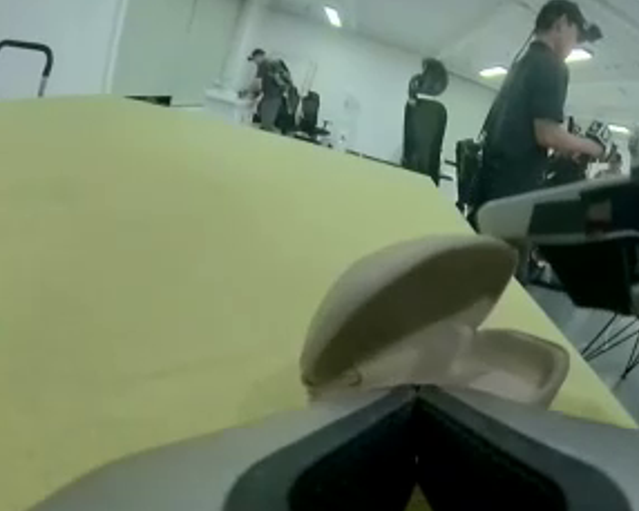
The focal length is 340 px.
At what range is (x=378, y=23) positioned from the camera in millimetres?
4561

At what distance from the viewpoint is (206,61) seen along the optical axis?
201.50 inches

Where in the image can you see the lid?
(407, 293)

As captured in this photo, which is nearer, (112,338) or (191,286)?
(112,338)

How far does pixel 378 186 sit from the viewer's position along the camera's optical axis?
0.70 meters

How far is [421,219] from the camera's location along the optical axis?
56.2 centimetres

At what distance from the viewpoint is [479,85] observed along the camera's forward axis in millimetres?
4533

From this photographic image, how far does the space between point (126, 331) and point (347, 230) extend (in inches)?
11.41

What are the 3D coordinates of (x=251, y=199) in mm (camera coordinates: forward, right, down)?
(457, -92, -73)

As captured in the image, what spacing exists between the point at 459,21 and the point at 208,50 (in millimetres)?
3983

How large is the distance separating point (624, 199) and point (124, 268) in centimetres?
33.8

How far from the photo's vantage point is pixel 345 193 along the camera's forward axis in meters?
0.59

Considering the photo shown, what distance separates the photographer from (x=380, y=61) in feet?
15.92

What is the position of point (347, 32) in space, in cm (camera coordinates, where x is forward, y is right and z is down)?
(474.3, 29.7, -356.5)

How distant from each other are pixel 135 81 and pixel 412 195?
4.40 meters

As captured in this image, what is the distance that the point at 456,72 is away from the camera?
467.1 centimetres

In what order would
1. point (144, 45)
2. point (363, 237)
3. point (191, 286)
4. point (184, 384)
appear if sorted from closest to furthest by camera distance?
point (184, 384) → point (191, 286) → point (363, 237) → point (144, 45)

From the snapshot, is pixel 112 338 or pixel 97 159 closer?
pixel 112 338
